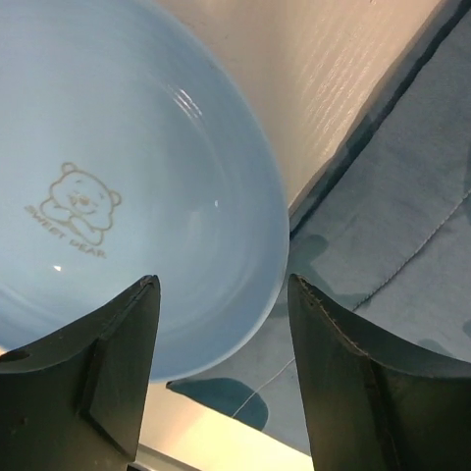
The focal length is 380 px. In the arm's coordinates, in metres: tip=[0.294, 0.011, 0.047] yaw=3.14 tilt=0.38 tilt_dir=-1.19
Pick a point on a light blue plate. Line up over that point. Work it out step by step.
Light blue plate: at (68, 186)
Where the gripper would land: (233, 241)
Offset right in the image ≈ -0.080 m
Offset up in the image ≈ 0.022 m
Image right, in the arm's axes = (cos(yaw), sin(yaw)) = (cos(3.14), sin(3.14)) = (-1.000, 0.002)
Image up, in the arm's axes = (-sin(yaw), cos(yaw)) = (-0.002, -1.000)
Move = offset right × image right + offset up × image up = -0.080 × (-1.000, 0.002) + 0.022 × (-0.002, -1.000) = (0.080, -0.022) m
Target = tip + move = (0.294, 0.011) + (0.080, -0.022) = (0.374, -0.011) m
Distance to move = √(0.080² + (-0.022)²) = 0.083 m
Already lined up (within 0.02 m)? 0.083 ≥ 0.02, so no
